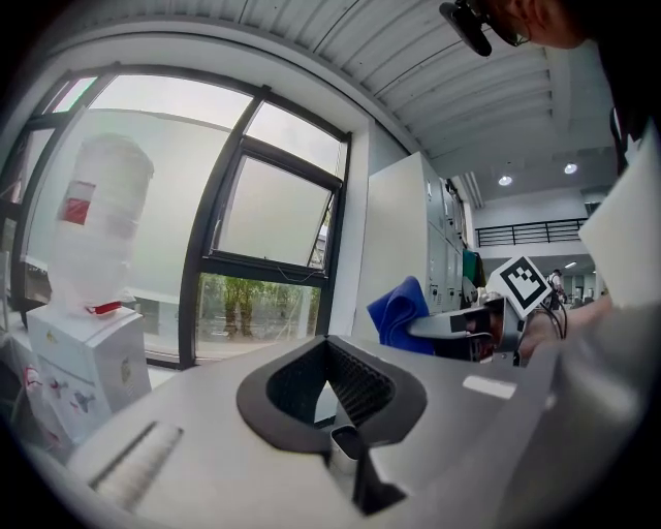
Do you have the cloth in sight? Reply YES or NO. Answer: YES
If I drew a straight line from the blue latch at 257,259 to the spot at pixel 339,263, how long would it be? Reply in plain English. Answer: I can't spot any blue latch.
If you stretched a string from the spot at pixel 261,230 straight to the spot at pixel 302,184, how long would it be? Reply in plain English. Answer: Around 50.9 cm, point to point.
In this picture, how far from the camera is the opened sash? Reply in plain English. Answer: Looks like 106.6 cm.
What distance is the spot at pixel 318,252 from the camera at? Reply in plain English. Answer: Estimated at 125.9 cm.
